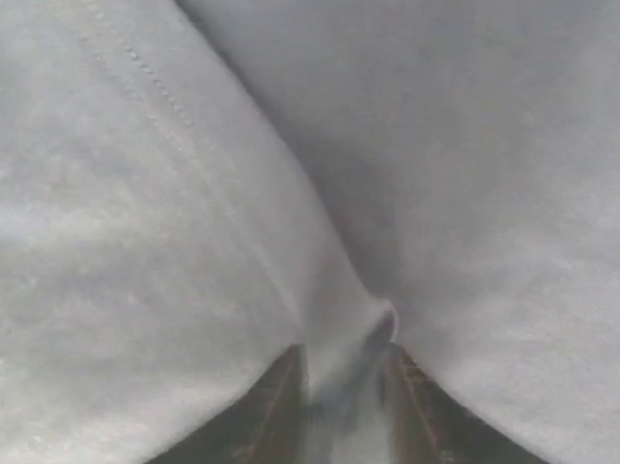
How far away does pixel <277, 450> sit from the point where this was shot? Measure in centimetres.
Approx. 9.1 centimetres.
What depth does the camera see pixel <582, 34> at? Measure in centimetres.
Approx. 14.0 centimetres.
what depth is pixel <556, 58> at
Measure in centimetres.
Approx. 14.2 centimetres.
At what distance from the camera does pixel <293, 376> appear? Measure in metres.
Approx. 0.122 metres.
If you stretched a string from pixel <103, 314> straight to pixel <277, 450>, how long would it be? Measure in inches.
Approx. 3.8 inches.
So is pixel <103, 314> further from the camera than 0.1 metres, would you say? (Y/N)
Y.
